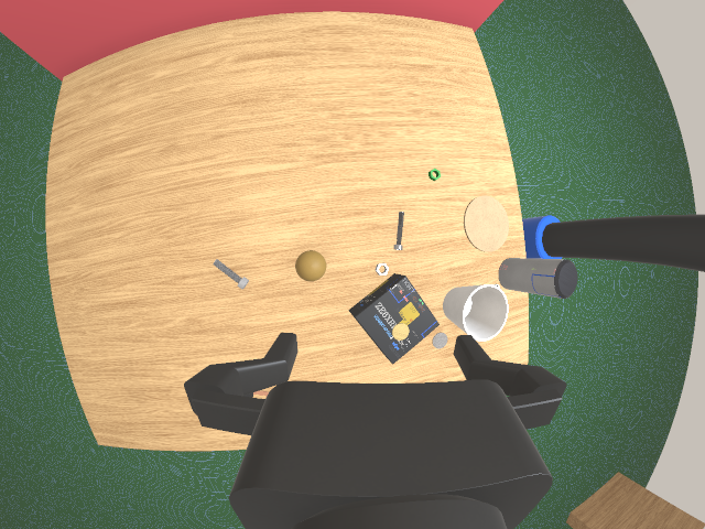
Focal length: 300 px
viewer distance to point (633, 212): 56.3 inches
depth at point (483, 331): 15.0 inches
est. distance the coin at (400, 331) to the cup at (479, 310): 5.6 inches
lens-to-bolt at (231, 274) distance: 14.4 inches
the nut at (384, 271) camera distance: 16.1 inches
farther from viewpoint the ball at (311, 266) vs the cup at (479, 310): The cup
camera-to-coin at (400, 331) distance: 14.5 inches
